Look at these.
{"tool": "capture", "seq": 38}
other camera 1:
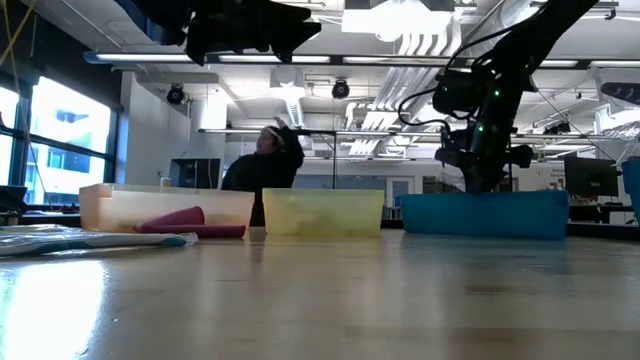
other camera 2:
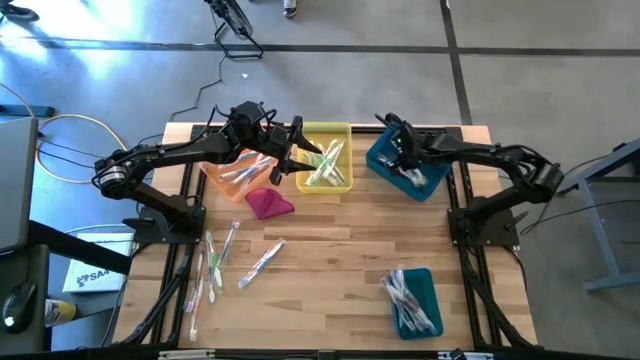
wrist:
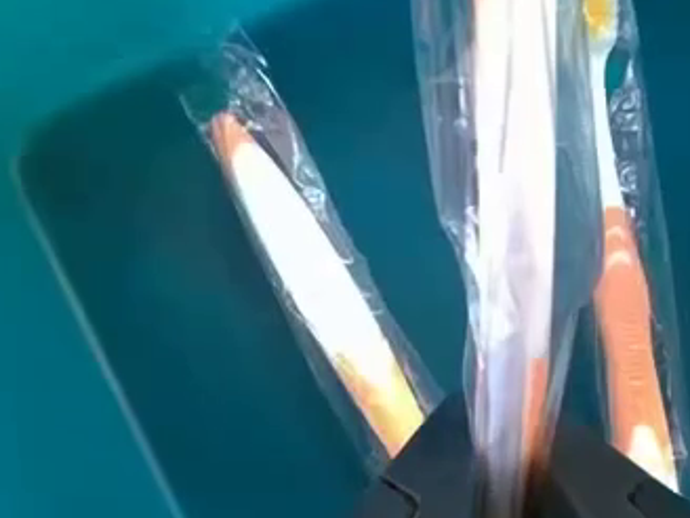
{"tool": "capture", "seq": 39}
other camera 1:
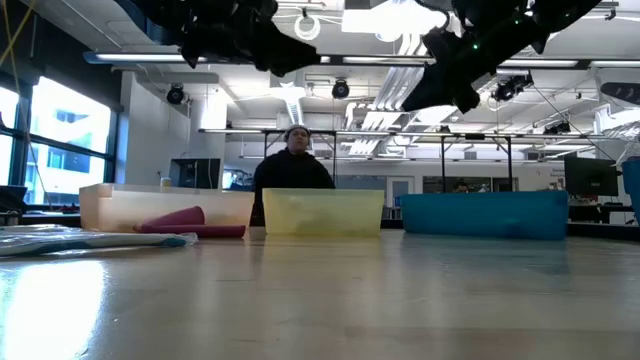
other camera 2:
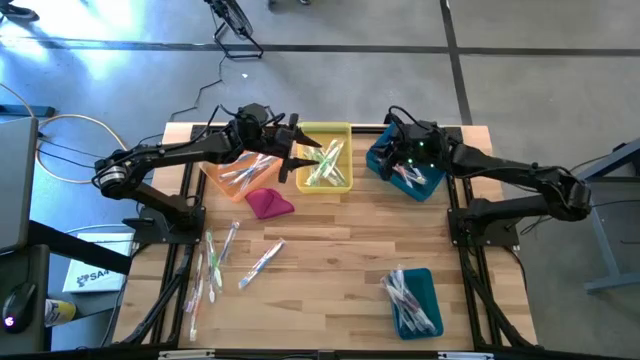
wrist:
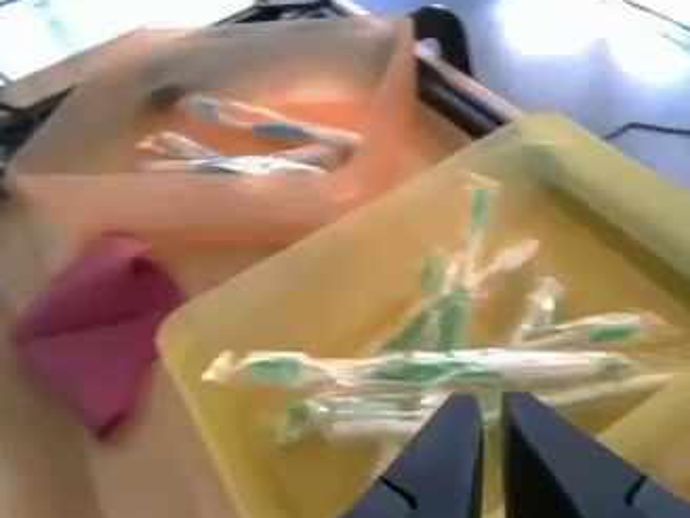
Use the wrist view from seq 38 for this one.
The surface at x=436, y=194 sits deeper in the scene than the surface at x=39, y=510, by 1.0 inches.
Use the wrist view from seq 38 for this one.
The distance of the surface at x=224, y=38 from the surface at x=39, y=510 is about 4.1 inches.
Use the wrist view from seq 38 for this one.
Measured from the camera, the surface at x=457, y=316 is 5.8 inches away.
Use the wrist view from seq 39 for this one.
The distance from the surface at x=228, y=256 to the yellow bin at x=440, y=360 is 7.9 inches.
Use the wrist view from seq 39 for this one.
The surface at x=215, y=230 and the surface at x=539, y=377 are 10.1 inches apart.
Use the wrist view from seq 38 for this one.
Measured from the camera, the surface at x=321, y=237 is 6.0 inches away.
